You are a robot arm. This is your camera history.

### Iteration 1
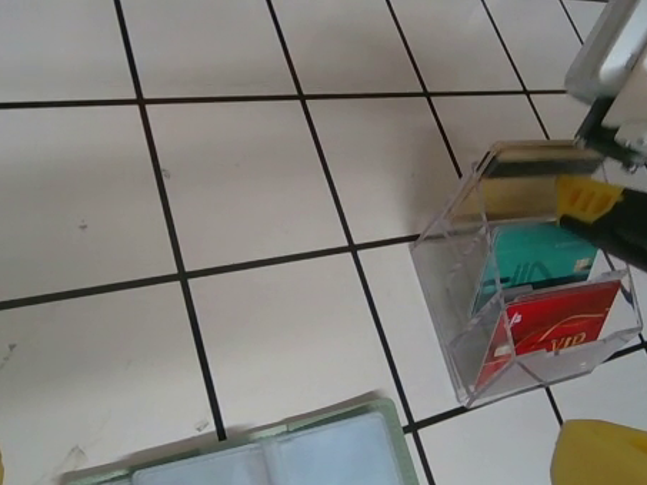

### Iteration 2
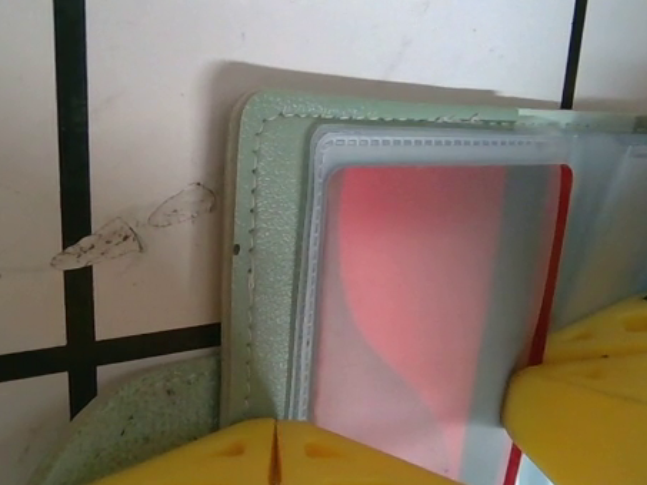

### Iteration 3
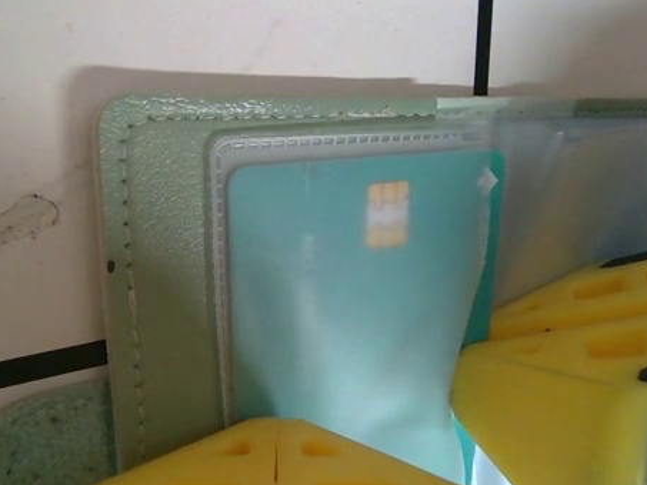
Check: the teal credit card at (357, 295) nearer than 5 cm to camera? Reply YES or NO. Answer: NO
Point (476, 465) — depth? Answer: ~12.7 cm
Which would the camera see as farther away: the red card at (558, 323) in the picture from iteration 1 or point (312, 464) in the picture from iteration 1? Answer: the red card at (558, 323) in the picture from iteration 1
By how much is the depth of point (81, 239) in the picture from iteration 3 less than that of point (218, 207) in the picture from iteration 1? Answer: 21.7 cm
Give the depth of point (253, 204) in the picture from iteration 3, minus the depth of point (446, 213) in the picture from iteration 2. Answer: -2.2 cm
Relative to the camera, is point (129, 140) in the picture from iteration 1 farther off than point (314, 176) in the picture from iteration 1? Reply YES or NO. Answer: NO
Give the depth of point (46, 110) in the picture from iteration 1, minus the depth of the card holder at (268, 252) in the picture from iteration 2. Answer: 18.2 cm
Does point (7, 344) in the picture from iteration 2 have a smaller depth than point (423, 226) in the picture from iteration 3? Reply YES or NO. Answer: YES
